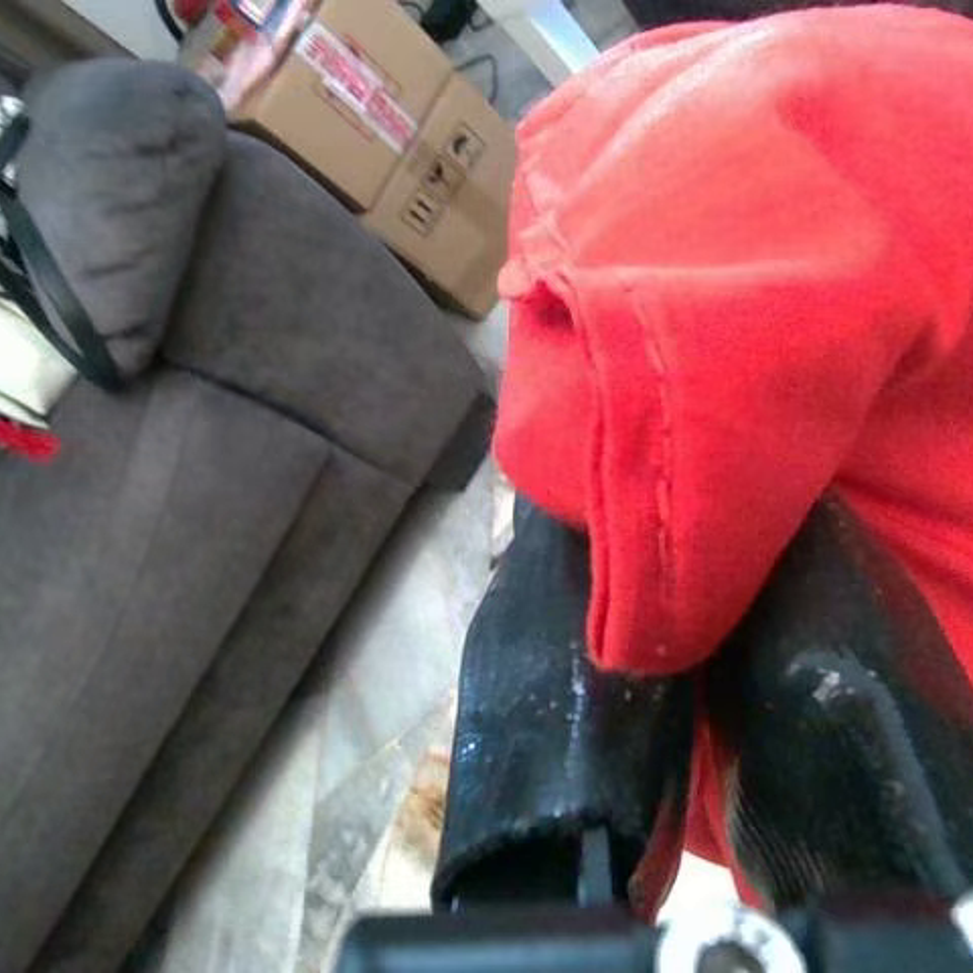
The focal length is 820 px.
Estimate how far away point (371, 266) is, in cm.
88.7
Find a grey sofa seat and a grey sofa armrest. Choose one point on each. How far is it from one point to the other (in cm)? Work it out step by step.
Grey sofa seat: pixel (140, 592), depth ~ 84.1 cm
Grey sofa armrest: pixel (298, 313), depth ~ 86.2 cm
Offset across the image ~ 33.3 cm
Depth offset = 86.2 - 84.1 = 2.1 cm
Total distance = sqrt(offset across the image**2 + depth offset**2) = sqrt(33.3**2 + 2.1**2) = 33.4 cm
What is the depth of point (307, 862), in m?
1.02
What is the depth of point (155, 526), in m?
0.83
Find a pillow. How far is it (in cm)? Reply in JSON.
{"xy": [122, 153], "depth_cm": 70.1}
